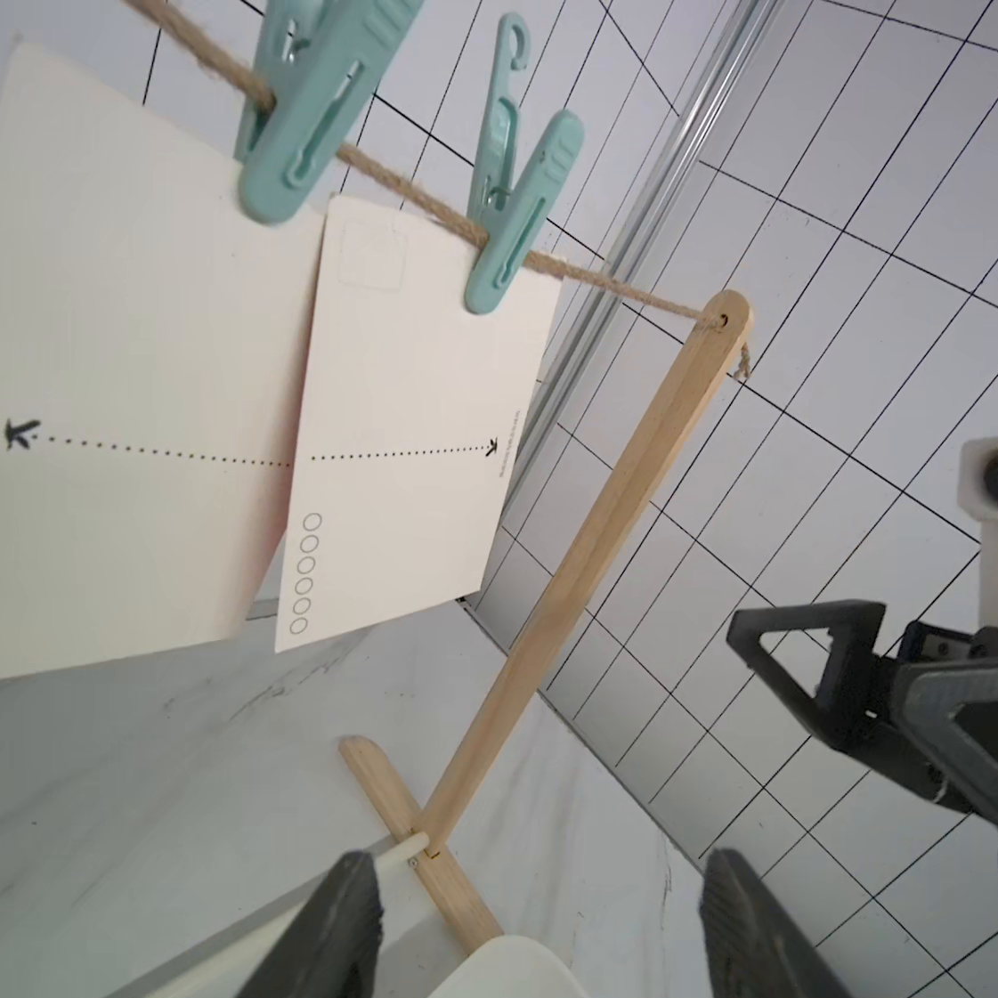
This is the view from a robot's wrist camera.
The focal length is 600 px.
Prompt: How far would my fingertips travel in a straight line to get to the cards at [107, 416]? A rough figure will do. Tell me briefly.
Response: The gap is 133 mm.

